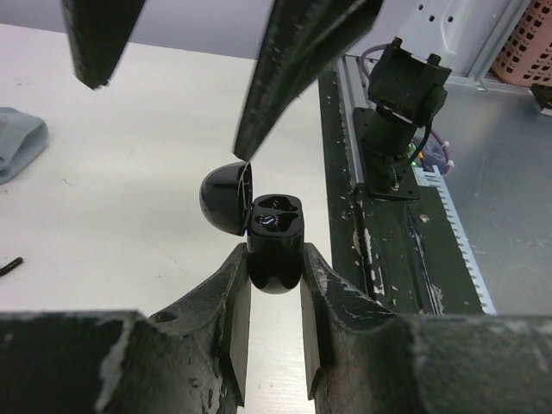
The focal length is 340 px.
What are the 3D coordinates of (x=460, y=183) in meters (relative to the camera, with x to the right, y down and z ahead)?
(0.252, -0.032, 0.471)

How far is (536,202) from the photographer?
1.528ft

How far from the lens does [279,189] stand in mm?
422

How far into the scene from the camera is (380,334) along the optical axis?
0.135 ft

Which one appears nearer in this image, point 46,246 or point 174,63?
point 46,246

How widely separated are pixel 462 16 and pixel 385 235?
0.795 ft

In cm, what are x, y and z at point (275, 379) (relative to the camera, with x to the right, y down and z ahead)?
(-0.5, 14.3, 27.6)

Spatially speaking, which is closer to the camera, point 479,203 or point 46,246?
point 46,246

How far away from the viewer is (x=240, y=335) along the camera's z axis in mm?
97

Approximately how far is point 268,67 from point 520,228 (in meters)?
0.456

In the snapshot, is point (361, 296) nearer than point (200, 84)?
Yes

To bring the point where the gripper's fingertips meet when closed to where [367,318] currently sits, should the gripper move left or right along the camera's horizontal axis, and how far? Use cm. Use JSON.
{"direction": "right", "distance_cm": 2.0}

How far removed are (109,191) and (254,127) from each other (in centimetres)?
32.7

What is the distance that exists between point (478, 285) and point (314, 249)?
30.9 centimetres

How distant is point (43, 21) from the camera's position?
2.165 ft

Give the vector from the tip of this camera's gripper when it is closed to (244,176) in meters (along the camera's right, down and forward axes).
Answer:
(-0.011, -0.030, -0.030)

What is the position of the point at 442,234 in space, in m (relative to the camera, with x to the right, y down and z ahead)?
(0.192, 0.033, 0.401)

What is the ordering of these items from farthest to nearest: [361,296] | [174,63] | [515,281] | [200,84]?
[174,63] > [200,84] > [515,281] > [361,296]

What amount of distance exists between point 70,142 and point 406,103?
16.40 inches

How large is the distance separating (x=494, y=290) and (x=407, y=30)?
0.297 meters

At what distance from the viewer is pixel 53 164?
39.7cm

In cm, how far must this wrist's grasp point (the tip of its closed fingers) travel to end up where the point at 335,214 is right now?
27.8

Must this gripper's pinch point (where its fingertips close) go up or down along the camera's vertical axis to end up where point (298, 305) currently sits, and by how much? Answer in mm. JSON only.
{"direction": "down", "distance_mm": 76}

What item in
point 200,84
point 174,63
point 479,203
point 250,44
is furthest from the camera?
point 250,44

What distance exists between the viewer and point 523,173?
50.5cm

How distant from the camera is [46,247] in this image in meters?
0.325

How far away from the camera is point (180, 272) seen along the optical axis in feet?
1.077
